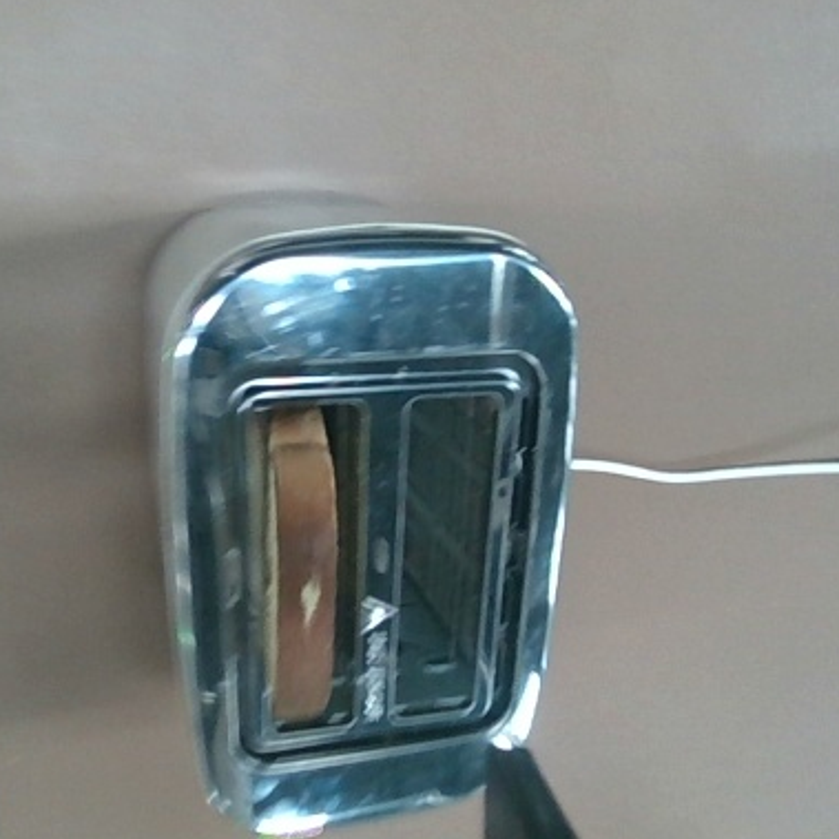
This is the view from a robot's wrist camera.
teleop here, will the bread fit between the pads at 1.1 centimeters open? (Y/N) N
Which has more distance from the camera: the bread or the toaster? the toaster
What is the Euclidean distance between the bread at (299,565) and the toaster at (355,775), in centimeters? 11.2 centimeters
